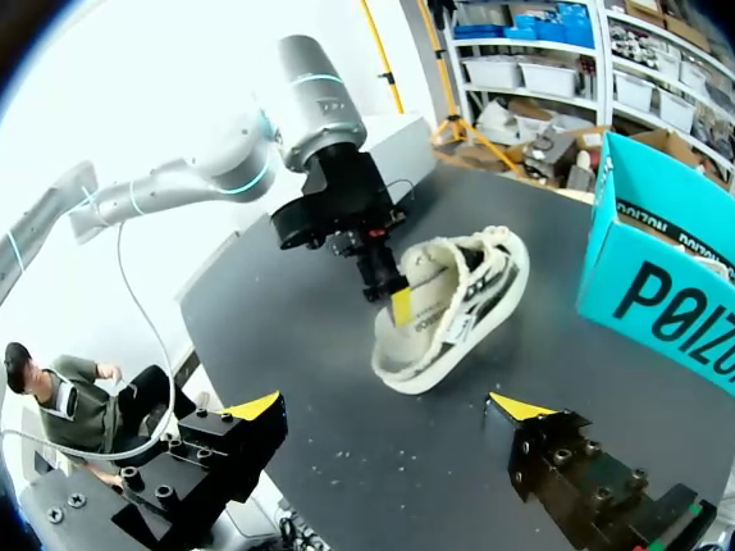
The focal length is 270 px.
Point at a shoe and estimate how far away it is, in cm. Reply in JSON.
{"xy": [469, 281], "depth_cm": 24.7}
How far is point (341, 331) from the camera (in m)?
0.386
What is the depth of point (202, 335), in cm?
48.7
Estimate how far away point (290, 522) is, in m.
0.723
